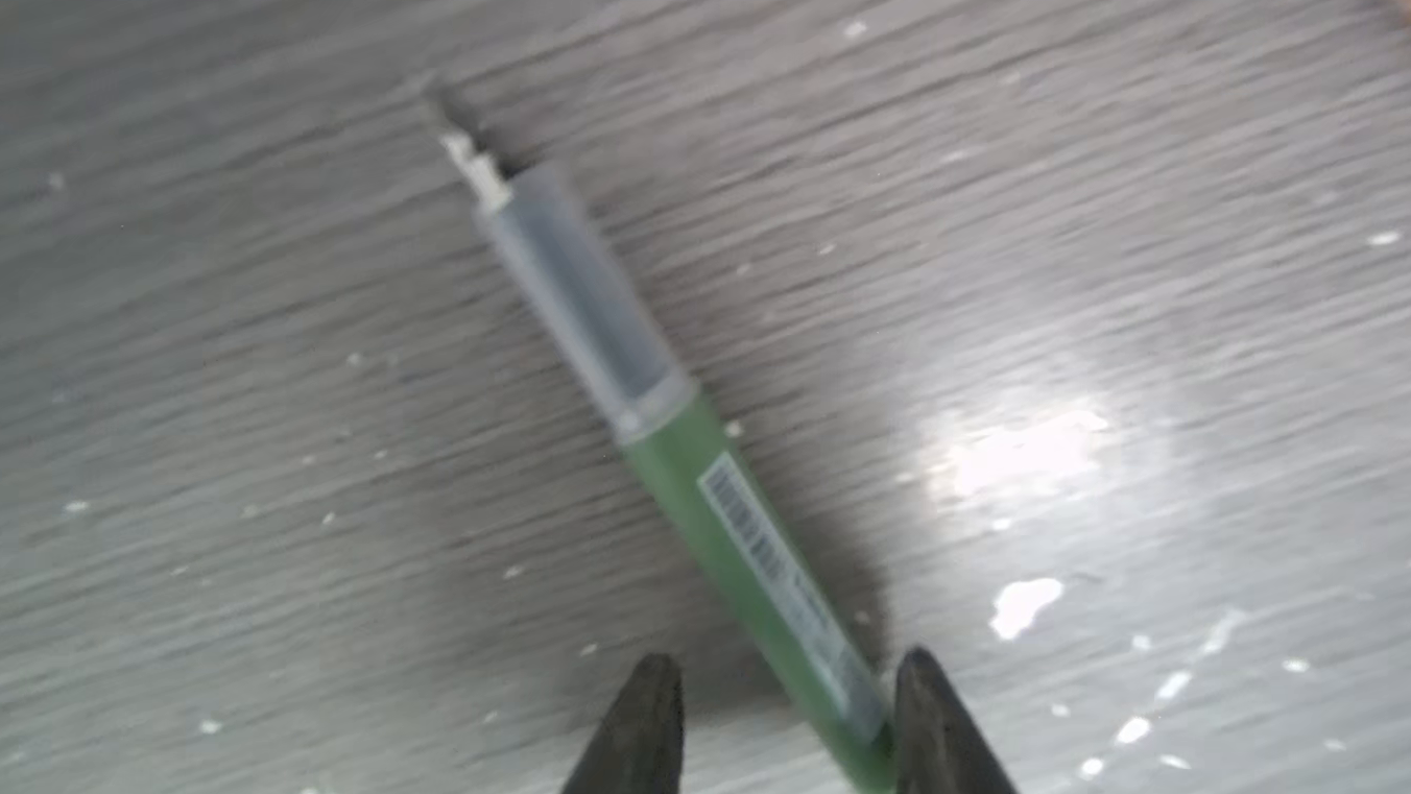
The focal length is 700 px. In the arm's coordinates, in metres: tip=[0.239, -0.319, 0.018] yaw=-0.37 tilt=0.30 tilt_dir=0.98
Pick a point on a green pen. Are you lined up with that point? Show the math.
Green pen: pixel (728, 501)
Going straight down, the gripper lands at: (773, 698)
Gap right in the picture: about -0.005 m
Gap up in the picture: about 0.027 m
Picture right, in the arm's axes = (cos(yaw), sin(yaw)) = (cos(-0.37), sin(-0.37)) = (0.932, -0.362)
Picture up, in the arm's axes = (-sin(yaw), cos(yaw)) = (0.362, 0.932)
Move = gap right * picture right + gap up * picture up = -0.005 * (0.932, -0.362) + 0.027 * (0.362, 0.932) = (0.005, 0.027) m
Target = tip + move = (0.239, -0.319) + (0.005, 0.027) = (0.244, -0.292) m
Distance to move = sqrt(0.005^2 + 0.027^2) = 0.027 m
Lined up (within 0.02 m)? 0.027 >= 0.02, so no
